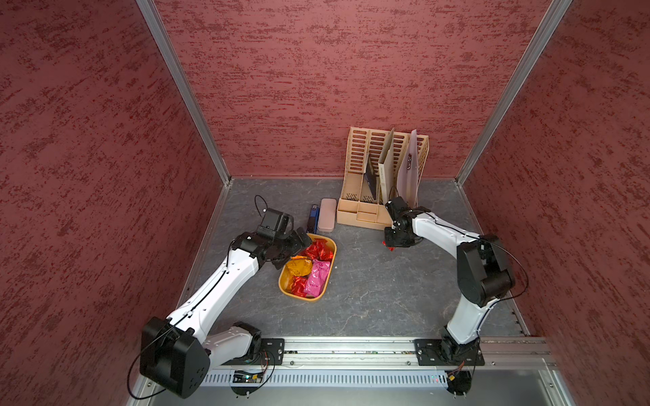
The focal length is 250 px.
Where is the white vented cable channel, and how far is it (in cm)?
(259, 379), 72.1 cm
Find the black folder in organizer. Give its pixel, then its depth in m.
(371, 177), 1.040 m
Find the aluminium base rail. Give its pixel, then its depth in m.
(321, 354), 0.768 m
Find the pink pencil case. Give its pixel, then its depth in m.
(327, 211), 1.080 m
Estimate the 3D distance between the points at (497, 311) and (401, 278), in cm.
33.3
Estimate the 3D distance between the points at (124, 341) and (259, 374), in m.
0.377
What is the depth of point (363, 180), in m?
1.084
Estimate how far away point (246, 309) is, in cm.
83.9
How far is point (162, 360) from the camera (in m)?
0.418
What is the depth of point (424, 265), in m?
0.953
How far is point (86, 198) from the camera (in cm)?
56.0
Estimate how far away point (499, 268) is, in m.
0.519
